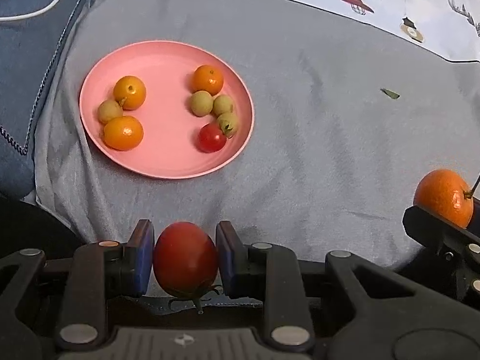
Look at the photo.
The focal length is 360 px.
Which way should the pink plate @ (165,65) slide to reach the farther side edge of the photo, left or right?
right
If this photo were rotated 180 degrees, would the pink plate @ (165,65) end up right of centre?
yes
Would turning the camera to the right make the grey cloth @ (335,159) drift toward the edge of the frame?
no
